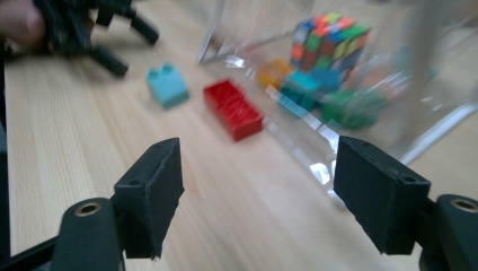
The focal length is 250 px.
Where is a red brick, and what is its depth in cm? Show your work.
Position in the image: (232, 107)
Edge pixels: (220, 119), (246, 98)
Size in the image = sqrt((246 - 220)^2 + (119 - 98)^2) = 33 px
Real size ≈ 3.2 cm
Depth = focal length * real size / size in the image = 250 * 3.2 / 33 = 24.2 cm
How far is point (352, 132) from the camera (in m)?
0.229
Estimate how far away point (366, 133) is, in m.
0.228
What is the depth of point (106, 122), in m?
0.246
